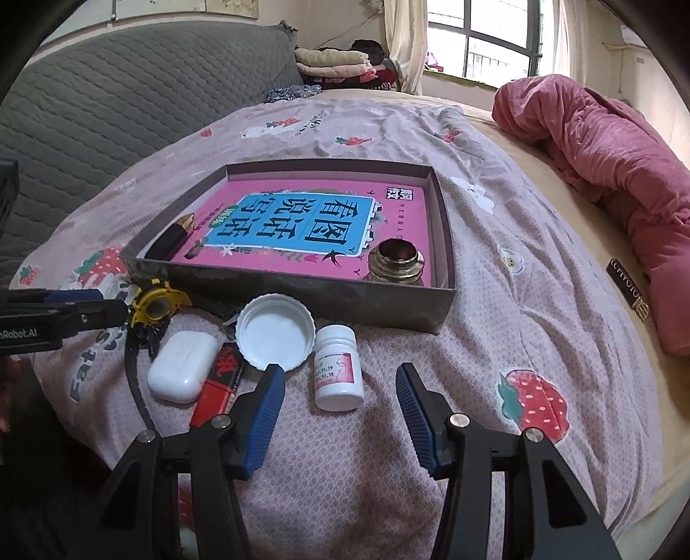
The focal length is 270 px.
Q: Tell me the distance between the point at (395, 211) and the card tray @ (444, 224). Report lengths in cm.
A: Around 7 cm, point to point.
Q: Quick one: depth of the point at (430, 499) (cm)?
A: Estimated at 10 cm.
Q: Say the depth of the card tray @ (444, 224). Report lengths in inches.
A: 8 in from the camera.
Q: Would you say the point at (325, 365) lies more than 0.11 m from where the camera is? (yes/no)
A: yes
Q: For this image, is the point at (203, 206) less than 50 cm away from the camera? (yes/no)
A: yes
